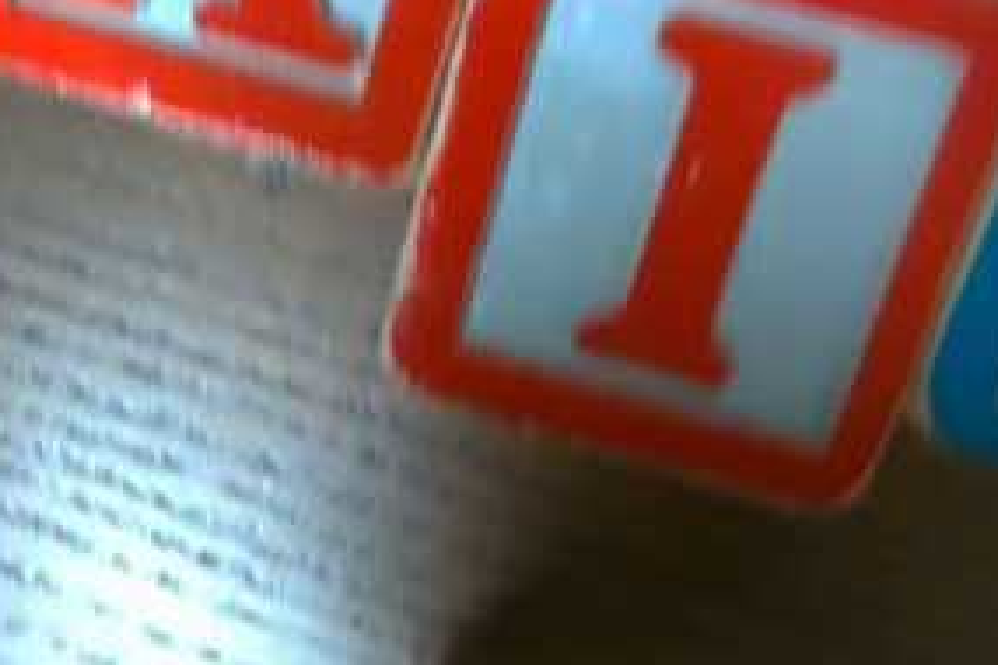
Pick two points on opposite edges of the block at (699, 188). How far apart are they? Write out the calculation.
Physical size: about 2.9 cm
Edges: (450, 115), (950, 263)
Apparent size = sqrt((950 - 450)^2 + (263 - 115)^2) = 521 px
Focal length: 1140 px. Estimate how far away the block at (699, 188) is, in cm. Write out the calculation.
Depth = focal length * physical size / apparent size = 1140 * 2.9 / 521 = 6.3 cm
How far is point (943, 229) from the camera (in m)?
0.06
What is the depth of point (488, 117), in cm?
6.4
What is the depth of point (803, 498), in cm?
6.7
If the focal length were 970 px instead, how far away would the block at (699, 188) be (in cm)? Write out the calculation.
Depth = focal length * physical size / apparent size = 970 * 2.9 / 521 = 5.4 cm
